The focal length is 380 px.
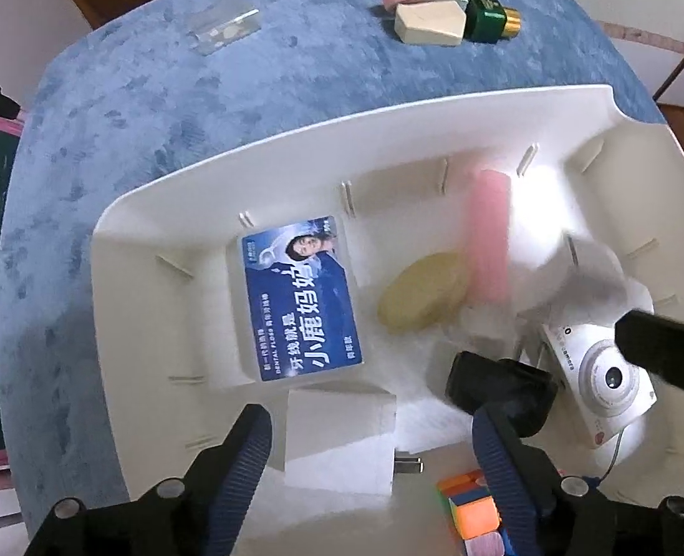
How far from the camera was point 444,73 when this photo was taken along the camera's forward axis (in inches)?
10.04

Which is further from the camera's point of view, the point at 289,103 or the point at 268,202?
the point at 289,103

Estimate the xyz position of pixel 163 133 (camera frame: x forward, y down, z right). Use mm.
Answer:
(265, -115, -141)

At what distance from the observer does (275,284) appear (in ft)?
0.612

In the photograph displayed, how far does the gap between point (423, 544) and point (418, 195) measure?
20.4 centimetres

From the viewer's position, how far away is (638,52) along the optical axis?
2.397ft

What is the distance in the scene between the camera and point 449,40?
0.257 metres

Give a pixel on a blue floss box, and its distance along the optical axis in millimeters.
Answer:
(299,302), 183 millimeters

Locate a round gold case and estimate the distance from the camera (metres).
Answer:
[423,292], 0.193 metres

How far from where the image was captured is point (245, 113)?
0.260 meters

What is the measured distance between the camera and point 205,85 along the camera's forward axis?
27.5 cm

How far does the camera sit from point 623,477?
165 mm

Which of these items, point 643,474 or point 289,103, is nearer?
point 643,474

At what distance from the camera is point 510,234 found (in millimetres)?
215

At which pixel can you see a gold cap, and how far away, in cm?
[513,23], 24.2 cm

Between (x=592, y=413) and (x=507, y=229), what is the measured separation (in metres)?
0.114

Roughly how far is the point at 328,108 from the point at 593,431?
264 millimetres

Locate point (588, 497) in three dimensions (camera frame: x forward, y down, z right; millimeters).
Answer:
(60, 46, 53)

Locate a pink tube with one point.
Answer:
[485, 233]

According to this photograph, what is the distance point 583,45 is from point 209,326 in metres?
0.394

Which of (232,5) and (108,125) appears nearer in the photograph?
(108,125)

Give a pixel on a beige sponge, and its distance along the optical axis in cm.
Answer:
[429,23], 24.8 cm

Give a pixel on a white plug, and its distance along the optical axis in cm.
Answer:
(337, 438), 16.7 cm
